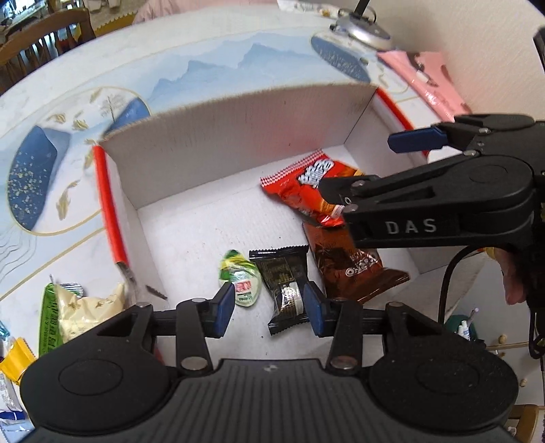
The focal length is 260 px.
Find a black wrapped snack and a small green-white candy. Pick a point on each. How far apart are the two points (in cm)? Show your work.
Black wrapped snack: at (286, 283), depth ≈ 21.3 cm
Small green-white candy: at (242, 279), depth ≈ 22.0 cm
Difference across the image ≈ 3.8 cm
Depth difference = 22.0 − 21.3 = 0.7 cm
Total distance = √(difference across the image² + depth difference²) = √(3.8² + 0.7²) = 3.9 cm
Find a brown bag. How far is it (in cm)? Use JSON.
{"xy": [354, 269], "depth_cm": 21.3}
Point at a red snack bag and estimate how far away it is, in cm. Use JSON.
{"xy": [303, 187], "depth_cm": 24.5}
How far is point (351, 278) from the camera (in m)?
0.214
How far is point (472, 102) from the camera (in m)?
0.488
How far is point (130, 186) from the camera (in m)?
0.205
